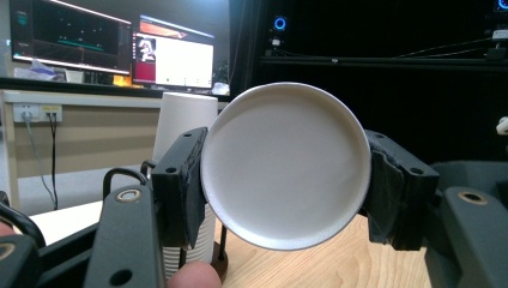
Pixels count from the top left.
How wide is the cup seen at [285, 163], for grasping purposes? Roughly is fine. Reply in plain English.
Approximately 6 centimeters.

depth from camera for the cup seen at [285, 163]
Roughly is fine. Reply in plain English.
I'd estimate 9 centimeters.

